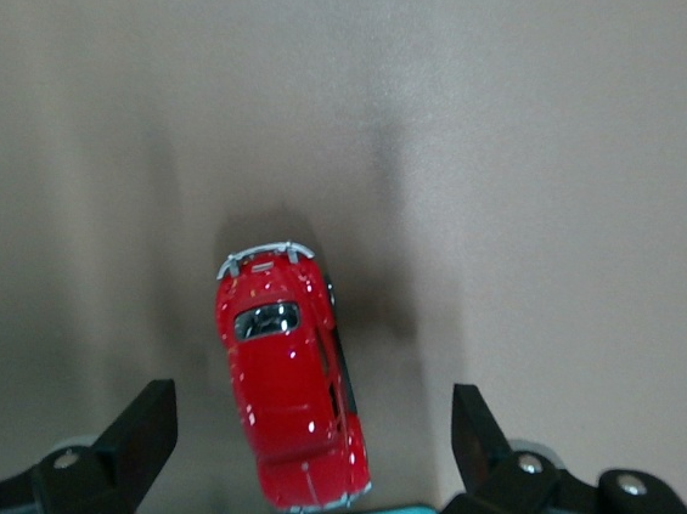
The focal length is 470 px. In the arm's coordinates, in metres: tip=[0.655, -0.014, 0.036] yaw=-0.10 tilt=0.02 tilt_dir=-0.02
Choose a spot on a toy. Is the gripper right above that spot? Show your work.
Toy: pixel (275, 314)
Spot straight below the gripper: (318, 395)
Offset right in the image ≈ -0.014 m
Offset up in the image ≈ 0.029 m
Image right, in the arm's axes = (cos(yaw), sin(yaw)) = (cos(-0.10), sin(-0.10)) = (0.995, -0.100)
Image up, in the arm's axes = (-sin(yaw), cos(yaw)) = (0.100, 0.995)
Move = offset right × image right + offset up × image up = -0.014 × (0.995, -0.100) + 0.029 × (0.100, 0.995) = (-0.011, 0.030) m
Goal = tip + move = (0.655, -0.014) + (-0.011, 0.030) = (0.644, 0.016) m
Length of the move = √((-0.011)² + 0.030²) = 0.032 m
Lined up (within 0.02 m)? 0.032 ≥ 0.02, so no
